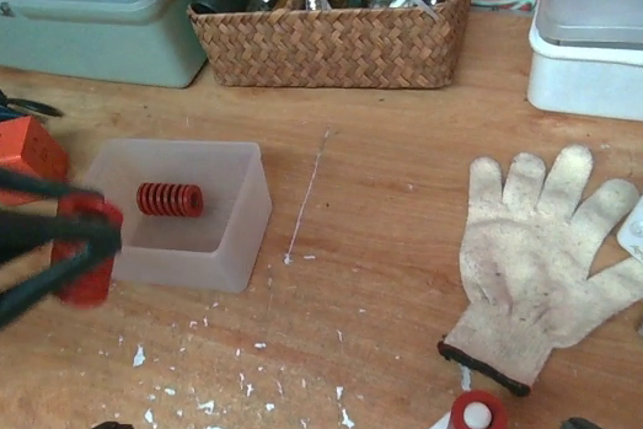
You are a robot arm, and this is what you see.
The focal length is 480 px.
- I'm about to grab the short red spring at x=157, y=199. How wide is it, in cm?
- 2.7 cm.
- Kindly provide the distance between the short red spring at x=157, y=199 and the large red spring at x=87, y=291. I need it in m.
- 0.207 m.
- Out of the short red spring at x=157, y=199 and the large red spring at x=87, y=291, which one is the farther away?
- The short red spring.
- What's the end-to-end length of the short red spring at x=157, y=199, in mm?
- 58 mm.
